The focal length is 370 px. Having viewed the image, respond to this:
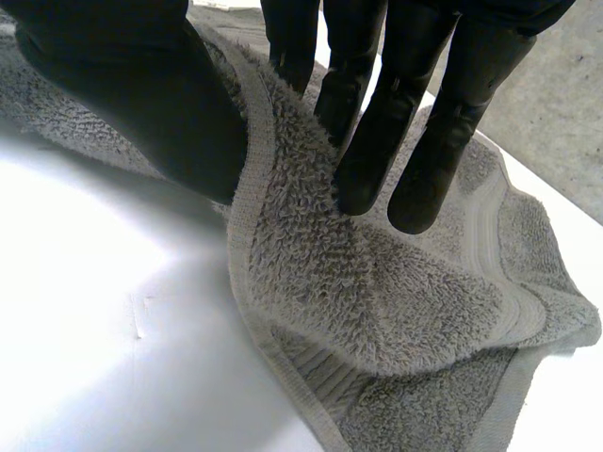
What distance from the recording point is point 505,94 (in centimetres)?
58.3

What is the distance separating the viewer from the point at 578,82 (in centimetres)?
51.7

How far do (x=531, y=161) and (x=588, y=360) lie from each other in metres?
0.347

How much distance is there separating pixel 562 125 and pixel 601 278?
241mm

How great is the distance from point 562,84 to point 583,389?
428 mm

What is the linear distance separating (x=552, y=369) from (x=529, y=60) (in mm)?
458

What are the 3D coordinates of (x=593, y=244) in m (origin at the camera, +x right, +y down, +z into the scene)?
(0.382, 0.028, 0.476)

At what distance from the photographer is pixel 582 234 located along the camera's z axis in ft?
1.583

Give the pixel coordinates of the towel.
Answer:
[377, 293]

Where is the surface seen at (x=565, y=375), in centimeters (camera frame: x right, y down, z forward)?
(22.8, 13.0, 31.4)

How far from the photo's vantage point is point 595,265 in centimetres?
44.1

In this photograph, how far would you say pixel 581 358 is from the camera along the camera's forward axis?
0.328 metres

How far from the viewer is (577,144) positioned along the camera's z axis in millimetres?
534

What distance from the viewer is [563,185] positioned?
21.84 inches

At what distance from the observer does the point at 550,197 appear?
533mm
